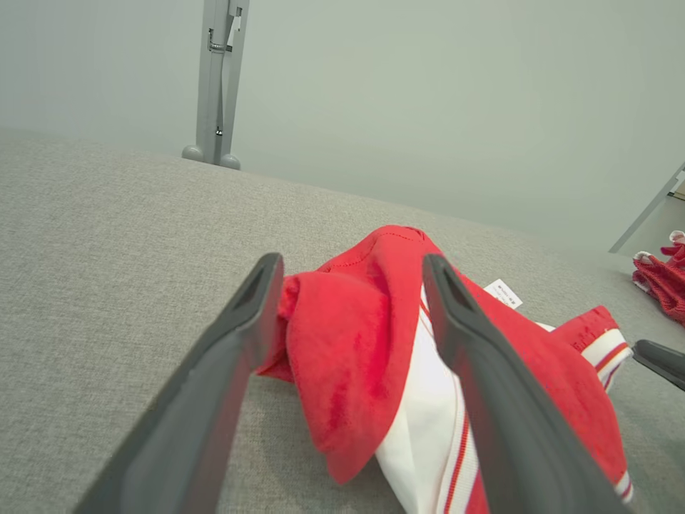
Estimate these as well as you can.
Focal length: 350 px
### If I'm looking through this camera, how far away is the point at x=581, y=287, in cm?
38 centimetres.

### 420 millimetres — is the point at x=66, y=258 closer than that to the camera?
Yes.

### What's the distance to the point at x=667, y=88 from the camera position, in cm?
60 centimetres.

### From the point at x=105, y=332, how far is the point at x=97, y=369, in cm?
2 centimetres.

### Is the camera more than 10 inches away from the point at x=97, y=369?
No.

